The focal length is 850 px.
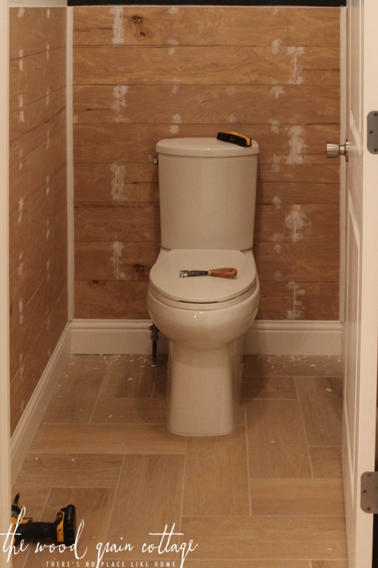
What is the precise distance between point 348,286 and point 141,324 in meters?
1.49

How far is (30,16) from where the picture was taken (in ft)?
8.77

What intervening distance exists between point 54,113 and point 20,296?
32.5 inches

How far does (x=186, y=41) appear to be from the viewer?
3.29 meters

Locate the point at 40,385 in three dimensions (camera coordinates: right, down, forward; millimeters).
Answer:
(-513, 352, 2947)

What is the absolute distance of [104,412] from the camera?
3018 mm

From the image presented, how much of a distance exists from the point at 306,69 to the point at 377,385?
183 centimetres

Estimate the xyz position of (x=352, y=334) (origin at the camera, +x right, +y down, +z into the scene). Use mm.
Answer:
(392, 123, 2044)

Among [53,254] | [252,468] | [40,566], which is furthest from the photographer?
[53,254]

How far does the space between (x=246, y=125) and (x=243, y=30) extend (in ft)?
1.18

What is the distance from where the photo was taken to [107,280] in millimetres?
3536

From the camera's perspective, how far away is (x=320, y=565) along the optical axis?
2100mm

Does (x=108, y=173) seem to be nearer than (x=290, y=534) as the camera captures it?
No

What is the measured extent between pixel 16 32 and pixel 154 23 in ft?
3.07

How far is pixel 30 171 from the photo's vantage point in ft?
8.98

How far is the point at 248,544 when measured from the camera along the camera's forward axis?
2.19 m

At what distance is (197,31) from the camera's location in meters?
3.28

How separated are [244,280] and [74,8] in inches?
51.9

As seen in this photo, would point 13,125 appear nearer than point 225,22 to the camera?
Yes

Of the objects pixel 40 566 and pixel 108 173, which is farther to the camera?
pixel 108 173

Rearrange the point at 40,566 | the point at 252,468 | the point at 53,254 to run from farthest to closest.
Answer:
the point at 53,254 > the point at 252,468 > the point at 40,566

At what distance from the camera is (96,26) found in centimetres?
330

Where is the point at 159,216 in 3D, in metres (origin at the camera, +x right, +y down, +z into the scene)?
(-0.12, -0.28, 3.47)
